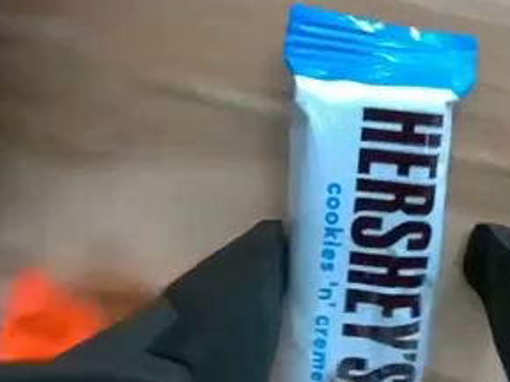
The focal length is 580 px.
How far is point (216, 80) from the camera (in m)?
0.11
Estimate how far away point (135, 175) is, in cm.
11.3
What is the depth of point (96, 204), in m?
0.12
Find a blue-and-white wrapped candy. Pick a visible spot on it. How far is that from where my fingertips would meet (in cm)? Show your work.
Where the fingertips would meet: at (395, 252), depth ≈ 11.0 cm
Blue-and-white wrapped candy: at (370, 253), depth ≈ 9.2 cm
Ahead = object depth - fingertip depth = 9.2 - 11.0 = -1.8 cm
Right of the fingertips ≈ -0.5 cm
Down from the fingertips ≈ -0.3 cm
Distance = √(ahead² + right² + down²) = √((-1.8)² + (-0.5)² + (-0.3)²) = 1.9 cm
